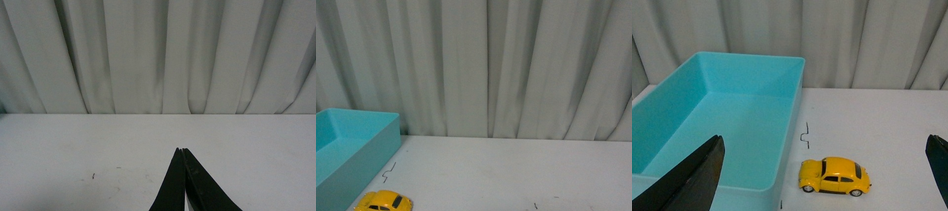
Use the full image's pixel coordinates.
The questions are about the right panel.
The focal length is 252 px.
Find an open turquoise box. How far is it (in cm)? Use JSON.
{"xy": [711, 119], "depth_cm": 51.4}
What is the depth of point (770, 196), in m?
0.270
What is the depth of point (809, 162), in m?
0.384
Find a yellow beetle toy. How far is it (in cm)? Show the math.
Position in the image: (836, 176)
Edges: (799, 172), (869, 178)
Apparent span = √((869 − 799)² + (178 − 172)²) = 70 px
Actual span ≈ 10.4 cm
Distance = focal length × actual span / apparent span = 252 × 10.4 / 70 = 37.4 cm
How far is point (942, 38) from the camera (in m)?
0.534
